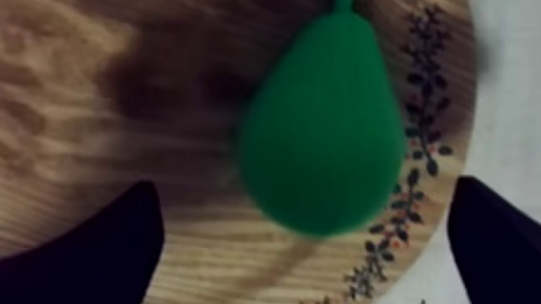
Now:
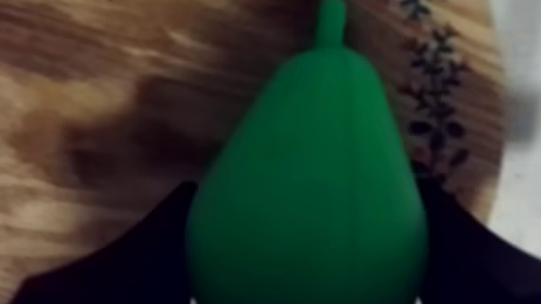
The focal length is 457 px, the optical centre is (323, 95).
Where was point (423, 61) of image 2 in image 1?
[418, 29]
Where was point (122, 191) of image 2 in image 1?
[184, 121]
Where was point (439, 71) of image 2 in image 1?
[429, 37]
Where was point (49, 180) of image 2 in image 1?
[123, 112]
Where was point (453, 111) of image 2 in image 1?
[439, 67]
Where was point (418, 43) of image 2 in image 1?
[415, 16]
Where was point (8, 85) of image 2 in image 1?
[99, 33]
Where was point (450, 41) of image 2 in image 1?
[437, 16]
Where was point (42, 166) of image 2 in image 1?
[119, 100]
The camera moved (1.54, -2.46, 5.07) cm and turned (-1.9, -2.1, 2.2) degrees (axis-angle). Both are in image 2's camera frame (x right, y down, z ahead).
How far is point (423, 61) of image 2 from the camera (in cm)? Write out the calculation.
Same point in image 1: (418, 29)
Lens distortion: small
Without the rotation = (418, 29) rotated by (1.9, 2.1, -2.2) degrees = (433, 9)
Shift in y = 9 − 61 = -52 px
Pixels from centre = 9 − 95 = -86 px
Depth = (focal length × move down − pixels from centre × move ahead) / shift = (457 × (-2.46) − (-86) × 5.07) / (-52) = (-1124.22 − (-436.02)) / (-52) = -688.2 / (-52) = 13.2 cm
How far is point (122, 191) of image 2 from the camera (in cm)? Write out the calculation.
Same point in image 1: (184, 121)
Lens distortion: too large to triangulate
Estimated depth ≈ 13.8 cm
